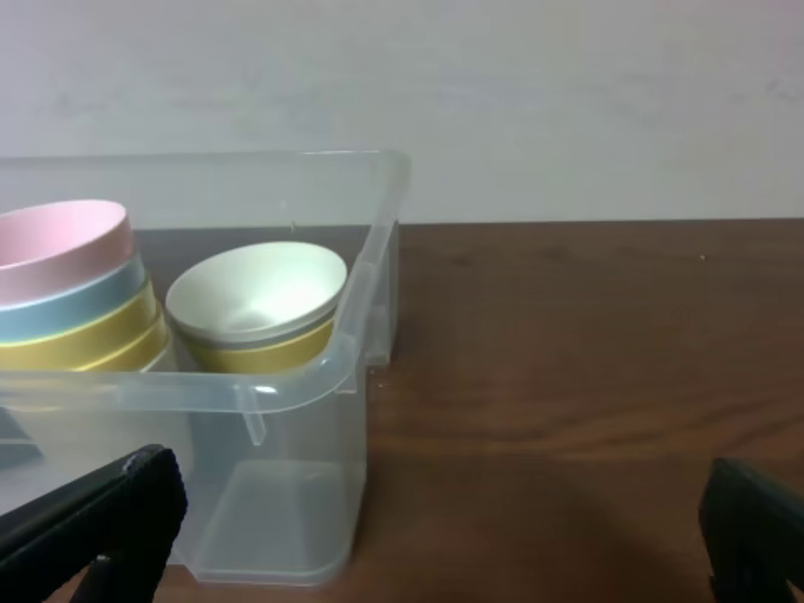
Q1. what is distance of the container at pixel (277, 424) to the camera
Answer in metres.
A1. 0.187 metres.

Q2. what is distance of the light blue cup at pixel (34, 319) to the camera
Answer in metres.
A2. 0.210 metres.

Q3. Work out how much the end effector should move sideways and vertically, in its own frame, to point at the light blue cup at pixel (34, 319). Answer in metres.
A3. Left: 0.157 metres, down: 0.023 metres.

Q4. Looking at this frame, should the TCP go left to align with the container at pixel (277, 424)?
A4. Yep.

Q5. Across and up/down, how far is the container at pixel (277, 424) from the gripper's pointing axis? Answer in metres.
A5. Left: 0.054 metres, down: 0.046 metres.

